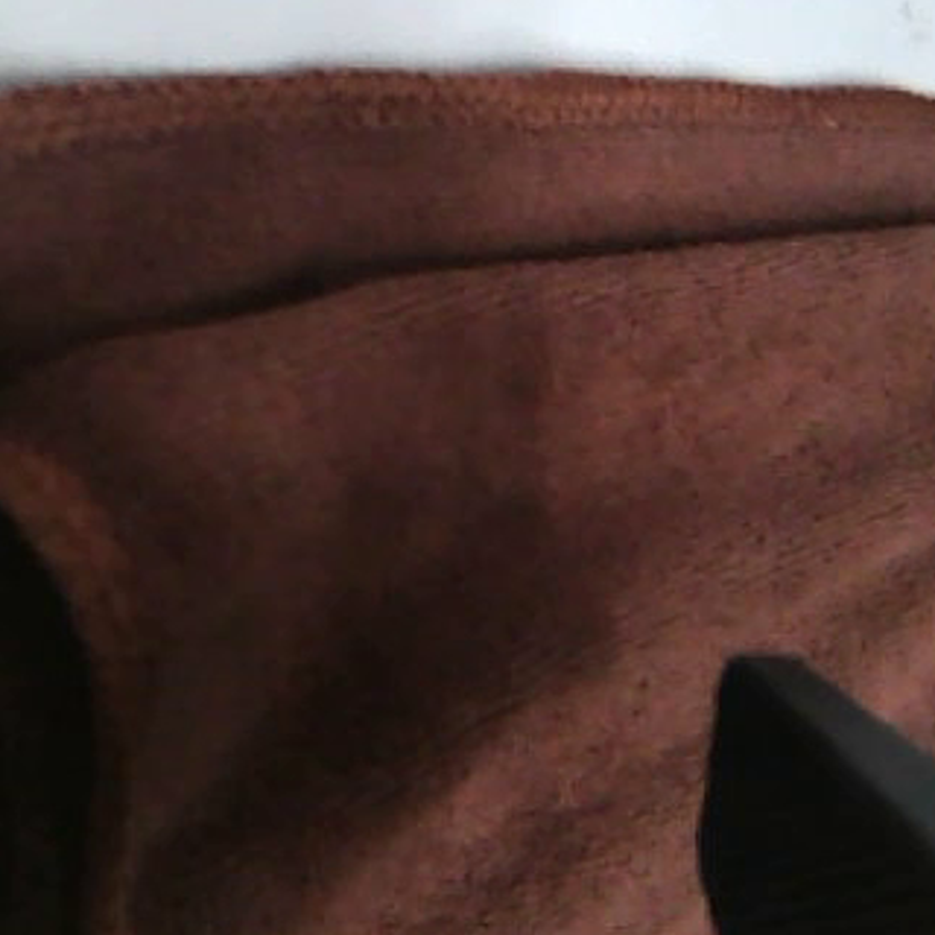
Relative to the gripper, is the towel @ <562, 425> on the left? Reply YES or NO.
NO
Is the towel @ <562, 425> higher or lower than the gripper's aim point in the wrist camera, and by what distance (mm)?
up by 13 mm
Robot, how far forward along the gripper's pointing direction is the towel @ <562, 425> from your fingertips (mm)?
43 mm
